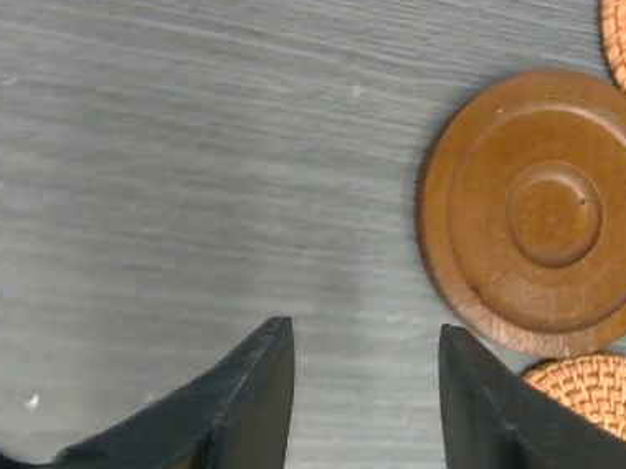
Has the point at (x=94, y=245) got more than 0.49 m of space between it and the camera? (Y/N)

N

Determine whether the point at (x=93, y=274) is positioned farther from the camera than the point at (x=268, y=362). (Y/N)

Y

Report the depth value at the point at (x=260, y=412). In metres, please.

0.102 m

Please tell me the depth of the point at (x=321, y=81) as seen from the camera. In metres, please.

0.238 m

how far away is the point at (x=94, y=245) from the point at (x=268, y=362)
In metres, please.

0.132 m

